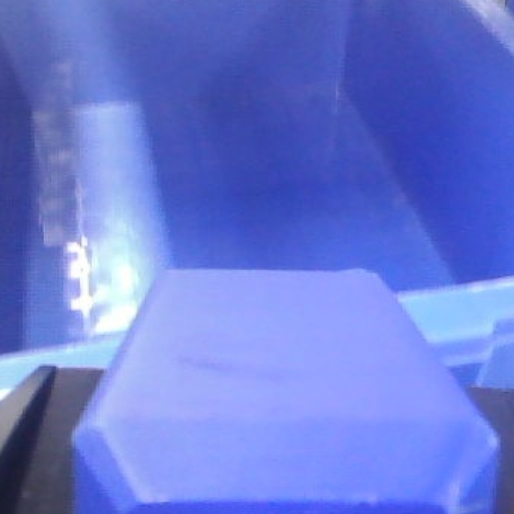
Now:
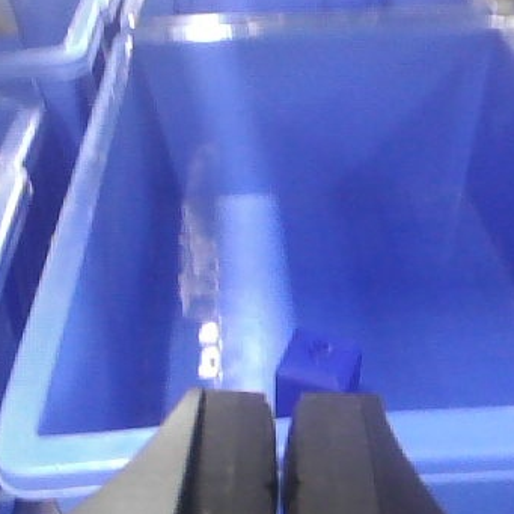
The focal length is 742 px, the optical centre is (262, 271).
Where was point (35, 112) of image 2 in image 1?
out of view
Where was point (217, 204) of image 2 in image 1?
[73, 114]
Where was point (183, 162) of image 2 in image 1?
[28, 68]
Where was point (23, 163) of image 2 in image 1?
out of view
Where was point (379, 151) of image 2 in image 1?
[248, 46]
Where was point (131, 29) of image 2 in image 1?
out of view
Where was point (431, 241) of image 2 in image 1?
[310, 141]
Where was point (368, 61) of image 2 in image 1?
out of view
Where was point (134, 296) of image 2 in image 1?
out of view
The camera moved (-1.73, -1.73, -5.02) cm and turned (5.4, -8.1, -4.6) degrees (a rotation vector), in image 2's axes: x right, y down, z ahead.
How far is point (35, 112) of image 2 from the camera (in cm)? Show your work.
Same point in image 1: out of view, so can't triangulate
Depth ≈ 55.3 cm
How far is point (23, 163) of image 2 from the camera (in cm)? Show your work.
Same point in image 1: out of view, so can't triangulate
Depth ≈ 49.3 cm
